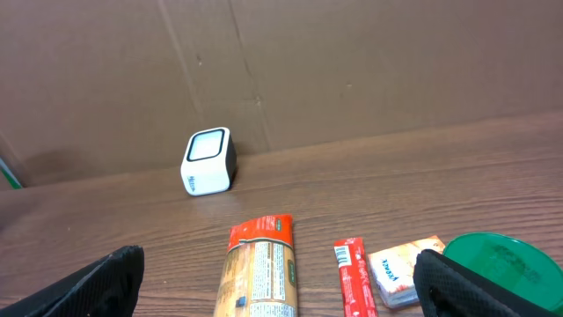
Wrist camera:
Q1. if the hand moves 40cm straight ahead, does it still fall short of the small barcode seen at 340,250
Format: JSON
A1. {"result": false}

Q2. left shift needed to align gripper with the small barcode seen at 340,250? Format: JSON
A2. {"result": false}

